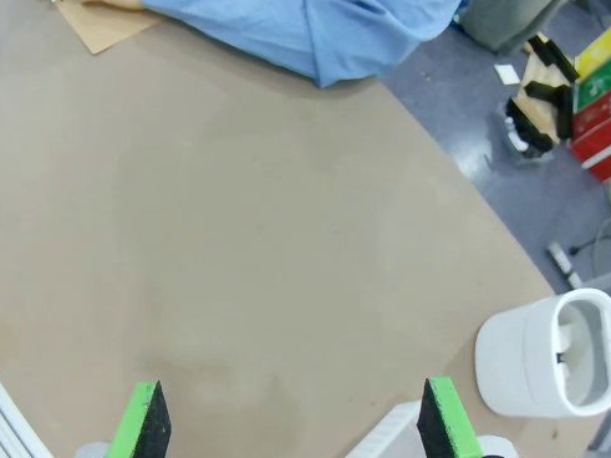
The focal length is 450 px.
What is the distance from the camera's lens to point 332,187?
52.8 centimetres

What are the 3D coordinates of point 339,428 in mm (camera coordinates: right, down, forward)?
(35, 207, 438)

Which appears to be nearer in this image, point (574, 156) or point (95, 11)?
point (95, 11)

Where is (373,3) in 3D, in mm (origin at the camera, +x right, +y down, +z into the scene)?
(81, -269, 489)

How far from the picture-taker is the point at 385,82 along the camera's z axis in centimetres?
176.9

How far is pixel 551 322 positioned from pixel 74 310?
18.69 inches

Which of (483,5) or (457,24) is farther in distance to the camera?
(457,24)

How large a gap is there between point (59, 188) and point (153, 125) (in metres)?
0.131

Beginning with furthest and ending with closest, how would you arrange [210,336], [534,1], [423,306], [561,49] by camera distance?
[561,49] → [534,1] → [423,306] → [210,336]

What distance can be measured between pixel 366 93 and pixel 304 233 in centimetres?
22.4

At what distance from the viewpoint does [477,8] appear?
72.96 inches

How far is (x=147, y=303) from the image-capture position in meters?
0.433

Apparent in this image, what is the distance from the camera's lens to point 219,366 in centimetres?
43.1

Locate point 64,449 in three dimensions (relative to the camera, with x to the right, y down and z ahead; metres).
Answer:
(-0.239, 0.213, 0.363)

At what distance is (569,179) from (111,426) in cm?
213.7

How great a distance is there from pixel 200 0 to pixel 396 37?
24.8 centimetres

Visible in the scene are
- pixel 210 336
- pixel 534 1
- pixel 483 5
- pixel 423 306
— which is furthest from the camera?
pixel 483 5

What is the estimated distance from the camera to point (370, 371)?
0.466 meters

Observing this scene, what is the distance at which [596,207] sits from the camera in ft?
6.242

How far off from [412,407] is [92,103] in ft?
1.607

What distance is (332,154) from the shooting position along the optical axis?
54.3 centimetres

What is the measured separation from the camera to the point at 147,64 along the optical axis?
0.524 metres

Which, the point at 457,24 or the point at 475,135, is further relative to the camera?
the point at 457,24
